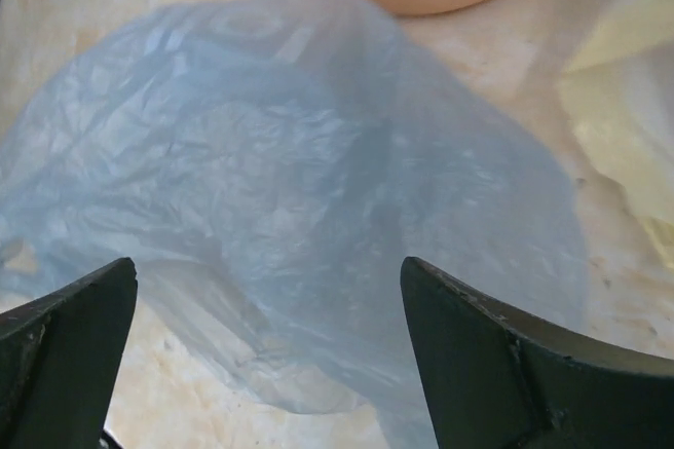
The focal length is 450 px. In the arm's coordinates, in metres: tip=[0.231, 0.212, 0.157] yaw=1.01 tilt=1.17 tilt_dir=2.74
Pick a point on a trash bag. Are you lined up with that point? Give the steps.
Trash bag: at (256, 148)
Going straight down, the gripper lands at: (322, 287)
Gap right in the image ≈ -0.027 m
Gap up in the image ≈ 0.068 m
Image right, in the arm's axes = (cos(yaw), sin(yaw)) = (cos(1.01), sin(1.01)) = (0.532, 0.847)
Image up, in the arm's axes = (-sin(yaw), cos(yaw)) = (-0.847, 0.532)
Move = gap right × image right + gap up × image up = -0.027 × (0.532, 0.847) + 0.068 × (-0.847, 0.532) = (-0.072, 0.013) m
Target = tip + move = (0.231, 0.212) + (-0.072, 0.013) = (0.159, 0.225) m
Length of the move = √((-0.072)² + 0.013²) = 0.073 m
Lined up (within 0.02 m)? 0.073 ≥ 0.02, so no
